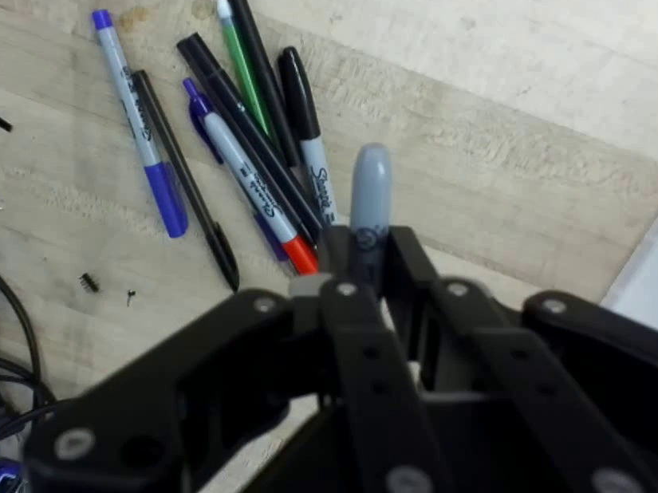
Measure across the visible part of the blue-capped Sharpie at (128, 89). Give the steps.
Physical span ≈ 13.5 cm
Endpoints: (100, 10), (181, 235)
Apparent span = √((181 − 100)² + (235 − 10)²) = 239 px
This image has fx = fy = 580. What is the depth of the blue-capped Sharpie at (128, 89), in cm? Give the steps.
Depth = focal length × physical span ÷ apparent span = 580 × 13.5 ÷ 239 = 32.8 cm
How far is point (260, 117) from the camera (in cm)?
32.3
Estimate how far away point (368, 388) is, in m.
0.089
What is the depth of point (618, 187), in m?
0.319
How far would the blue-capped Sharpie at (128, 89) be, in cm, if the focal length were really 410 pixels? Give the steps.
Depth = focal length × physical span ÷ apparent span = 410 × 13.5 ÷ 239 = 23.2 cm
